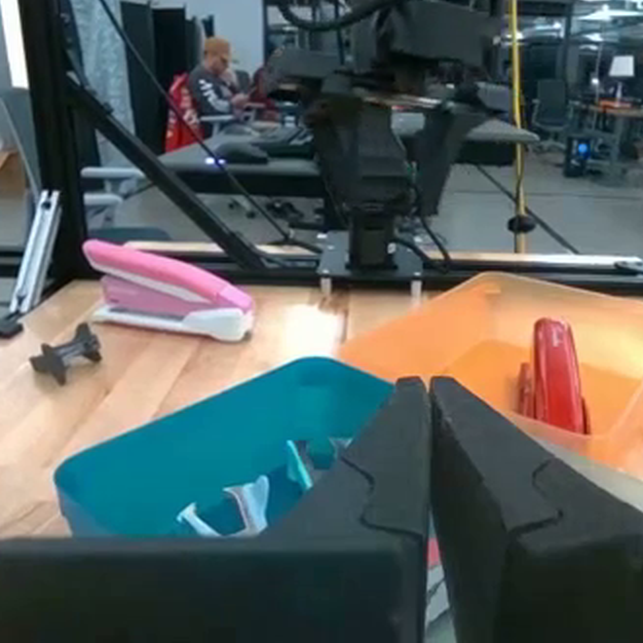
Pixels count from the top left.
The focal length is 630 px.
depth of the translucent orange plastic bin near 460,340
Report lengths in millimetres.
About 588 millimetres.
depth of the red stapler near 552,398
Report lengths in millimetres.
About 430 millimetres.
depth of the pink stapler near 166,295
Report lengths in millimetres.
About 607 millimetres.
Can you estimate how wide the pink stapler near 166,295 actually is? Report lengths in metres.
About 0.070 metres.
